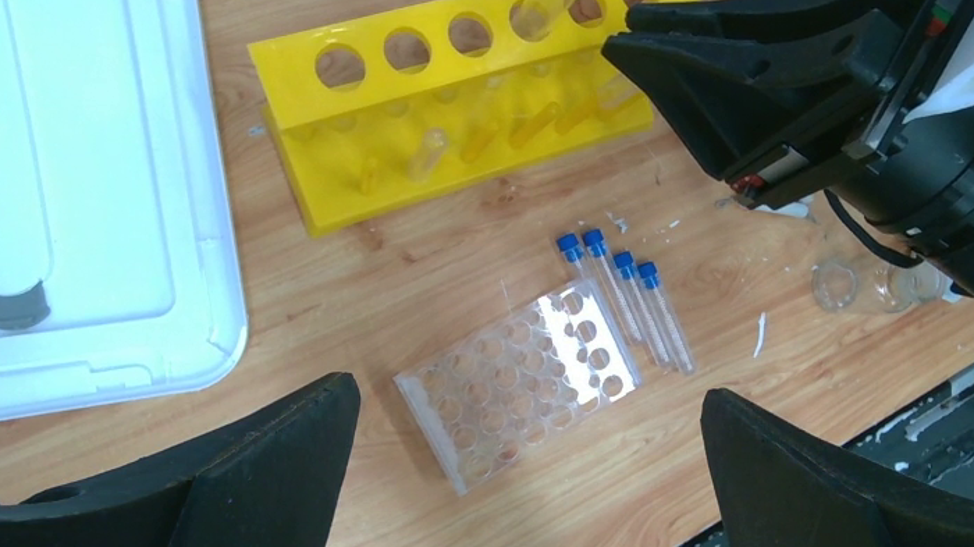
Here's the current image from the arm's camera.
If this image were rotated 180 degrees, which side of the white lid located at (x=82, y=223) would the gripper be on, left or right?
left

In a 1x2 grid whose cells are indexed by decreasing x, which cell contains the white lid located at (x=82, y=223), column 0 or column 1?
column 1

